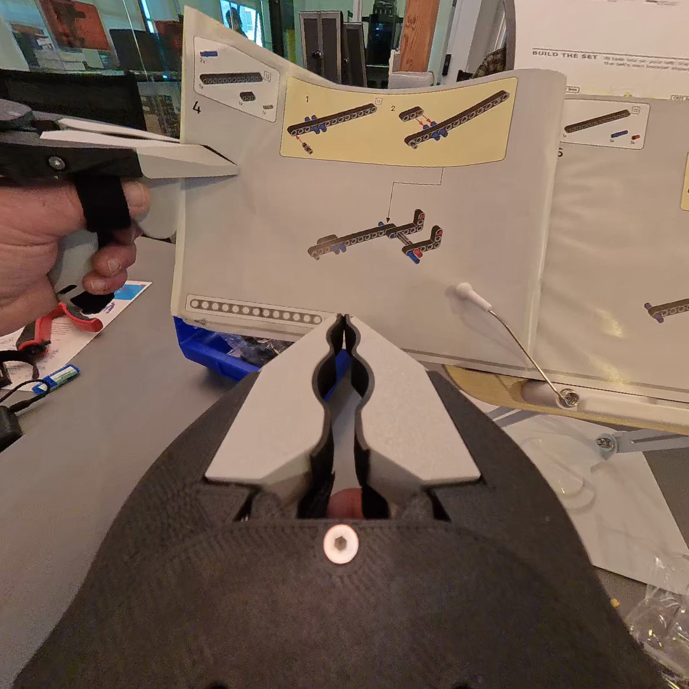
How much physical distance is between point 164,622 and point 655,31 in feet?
1.336

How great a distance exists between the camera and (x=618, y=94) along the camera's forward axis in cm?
19.7

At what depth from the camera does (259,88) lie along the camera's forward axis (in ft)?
0.672

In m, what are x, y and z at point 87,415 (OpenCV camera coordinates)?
(-0.318, 0.088, 0.357)

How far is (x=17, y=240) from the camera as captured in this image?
15.9 centimetres

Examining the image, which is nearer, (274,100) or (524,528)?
(524,528)

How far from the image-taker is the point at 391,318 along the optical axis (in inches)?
8.17

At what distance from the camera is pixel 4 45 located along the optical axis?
3009mm

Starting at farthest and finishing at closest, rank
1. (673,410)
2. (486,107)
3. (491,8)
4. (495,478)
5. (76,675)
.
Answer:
(491,8) > (486,107) > (673,410) > (495,478) > (76,675)

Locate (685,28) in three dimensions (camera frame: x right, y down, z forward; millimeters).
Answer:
(251, -232, 212)

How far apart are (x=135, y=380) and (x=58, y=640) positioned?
1.428 ft

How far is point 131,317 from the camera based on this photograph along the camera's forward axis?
20.05 inches

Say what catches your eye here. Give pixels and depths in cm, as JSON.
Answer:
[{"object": "booklet", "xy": [372, 224], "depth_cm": 20.7}]

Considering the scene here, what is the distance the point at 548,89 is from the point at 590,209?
0.262 feet

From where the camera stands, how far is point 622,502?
0.981 feet

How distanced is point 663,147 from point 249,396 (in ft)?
0.963

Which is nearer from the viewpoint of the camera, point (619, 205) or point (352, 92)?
point (619, 205)

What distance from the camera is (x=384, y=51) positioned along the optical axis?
422.5 cm
